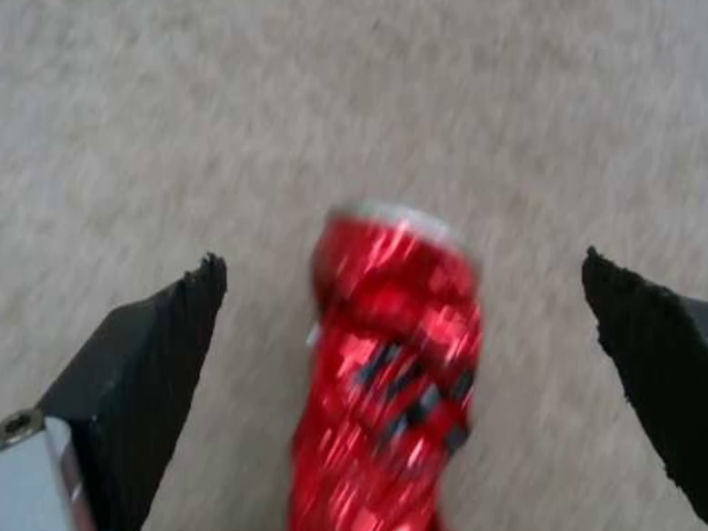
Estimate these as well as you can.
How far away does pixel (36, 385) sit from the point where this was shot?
About 14.5 centimetres.
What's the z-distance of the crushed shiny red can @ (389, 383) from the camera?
About 11.9 centimetres.
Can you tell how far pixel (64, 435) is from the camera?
About 6.9 centimetres.
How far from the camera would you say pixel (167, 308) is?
About 9.5 centimetres.
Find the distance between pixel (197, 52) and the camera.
About 21.7 centimetres.
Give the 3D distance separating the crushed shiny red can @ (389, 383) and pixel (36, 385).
About 11.4 centimetres.
